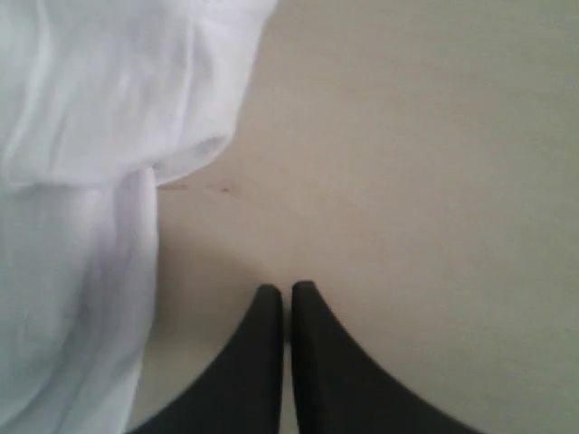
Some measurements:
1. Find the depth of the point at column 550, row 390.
117 mm
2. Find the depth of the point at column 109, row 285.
123 mm
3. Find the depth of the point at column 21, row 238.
123 mm
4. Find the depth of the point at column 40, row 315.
121 mm
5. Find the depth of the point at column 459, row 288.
122 mm
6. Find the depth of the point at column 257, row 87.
132 mm
